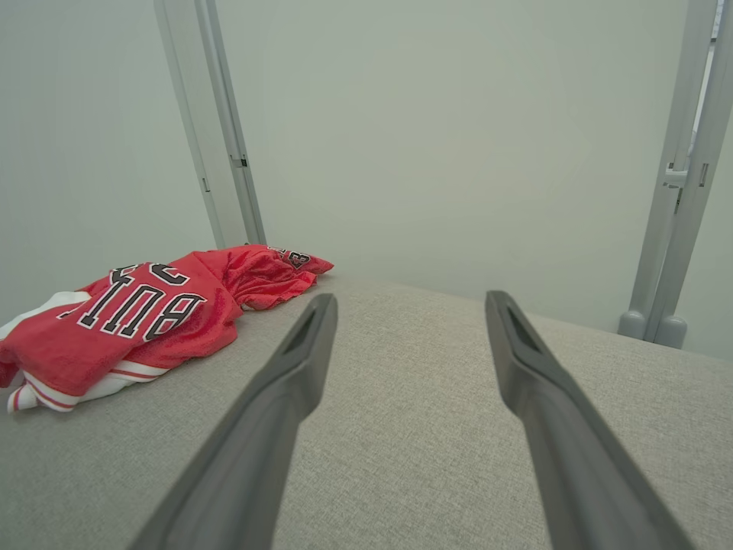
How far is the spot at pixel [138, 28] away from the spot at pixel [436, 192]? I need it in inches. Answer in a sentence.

From the spot at pixel [138, 28] to the spot at pixel [436, 192] it is 27.1 in.

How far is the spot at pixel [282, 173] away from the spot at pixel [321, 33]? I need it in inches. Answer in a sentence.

From the spot at pixel [282, 173] to the spot at pixel [321, 33] it is 12.3 in.

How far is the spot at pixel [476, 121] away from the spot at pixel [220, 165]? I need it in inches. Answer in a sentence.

From the spot at pixel [476, 121] to the spot at pixel [220, 165] it is 25.1 in.

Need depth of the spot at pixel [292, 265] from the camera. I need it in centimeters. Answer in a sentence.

The camera is separated from the spot at pixel [292, 265] by 53.4 cm.

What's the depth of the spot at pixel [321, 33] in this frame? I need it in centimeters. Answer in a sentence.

The spot at pixel [321, 33] has a depth from the camera of 69.9 cm.

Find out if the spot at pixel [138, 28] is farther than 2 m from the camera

Nope.

